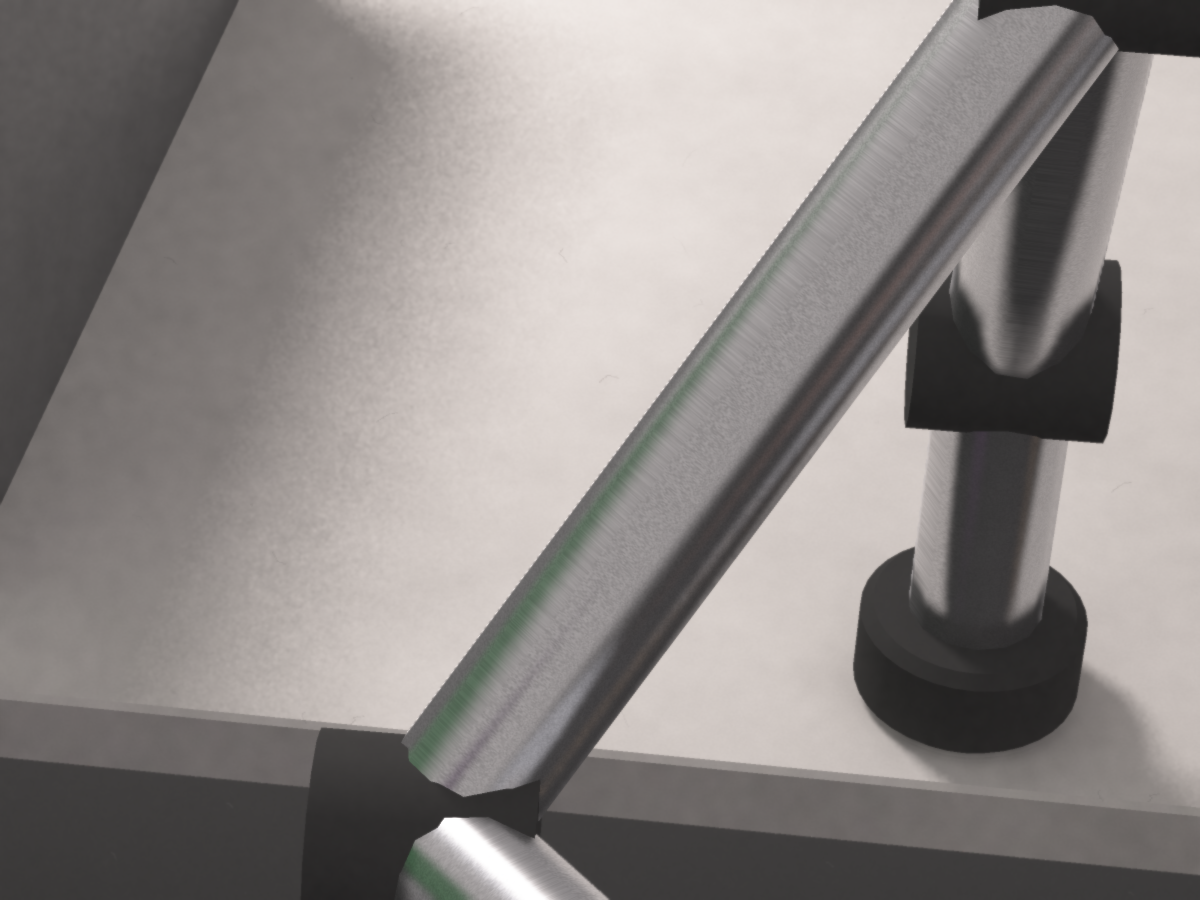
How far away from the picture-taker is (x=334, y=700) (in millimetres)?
1426

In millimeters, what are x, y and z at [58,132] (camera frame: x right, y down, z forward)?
(-184, -108, 1489)

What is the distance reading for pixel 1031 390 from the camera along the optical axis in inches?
52.44

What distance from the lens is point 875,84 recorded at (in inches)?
67.43

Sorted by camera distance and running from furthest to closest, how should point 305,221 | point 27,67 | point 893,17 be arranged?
point 893,17, point 305,221, point 27,67

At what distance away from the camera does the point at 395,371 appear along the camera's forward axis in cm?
155.9

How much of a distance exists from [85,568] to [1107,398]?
1.178ft

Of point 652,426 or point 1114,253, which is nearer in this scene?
point 652,426

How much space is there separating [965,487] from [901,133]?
0.786 feet

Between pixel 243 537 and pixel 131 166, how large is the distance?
183 mm

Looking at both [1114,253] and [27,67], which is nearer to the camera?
[27,67]

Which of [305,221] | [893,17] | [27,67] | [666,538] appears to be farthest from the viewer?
[893,17]

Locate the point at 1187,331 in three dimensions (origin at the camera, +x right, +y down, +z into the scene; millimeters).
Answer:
(215, -43, 1600)

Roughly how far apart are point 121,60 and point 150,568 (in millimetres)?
200

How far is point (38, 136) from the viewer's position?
1.464 metres

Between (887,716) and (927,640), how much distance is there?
3.0 cm

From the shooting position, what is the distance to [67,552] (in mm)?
1475

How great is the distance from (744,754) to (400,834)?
26.8cm

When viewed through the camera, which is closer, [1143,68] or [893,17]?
[1143,68]

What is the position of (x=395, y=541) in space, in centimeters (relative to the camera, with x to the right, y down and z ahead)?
(-6.9, 3.1, 148.8)

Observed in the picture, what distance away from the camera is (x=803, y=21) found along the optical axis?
5.723 ft

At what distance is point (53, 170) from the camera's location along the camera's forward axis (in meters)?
1.490

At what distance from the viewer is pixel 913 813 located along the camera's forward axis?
4.650 feet
